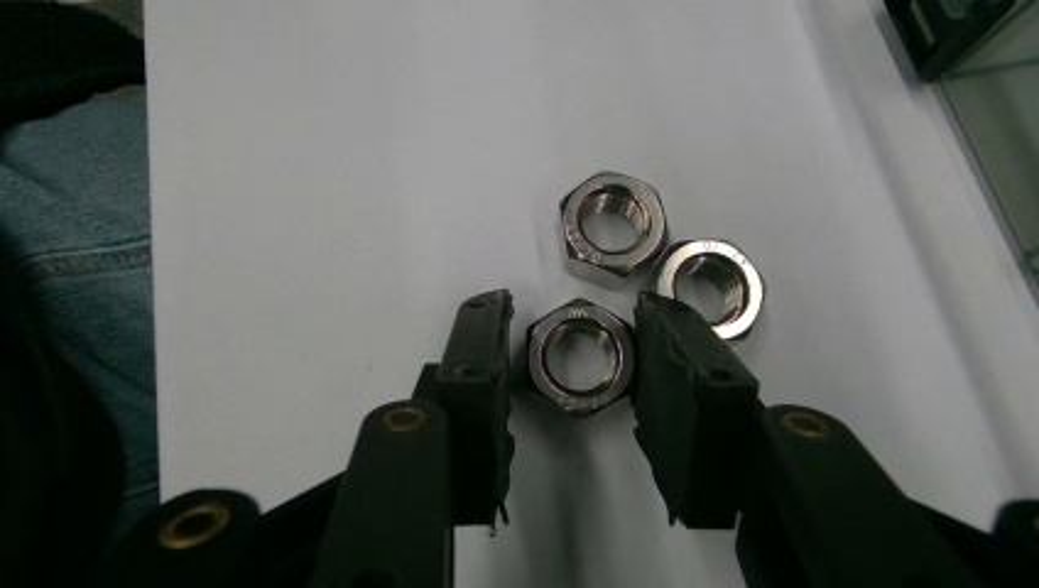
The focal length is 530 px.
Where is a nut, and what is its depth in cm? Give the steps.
Pixel: (611, 192)
Edge pixels: (607, 172), (621, 286)
Apparent size = √((621 − 607)² + (286 − 172)²) = 115 px
Physical size ≈ 2.4 cm
Depth = focal length × physical size / apparent size = 530 × 2.4 / 115 = 11.1 cm
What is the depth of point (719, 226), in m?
0.121
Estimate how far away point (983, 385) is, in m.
0.111
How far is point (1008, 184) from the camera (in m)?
0.121
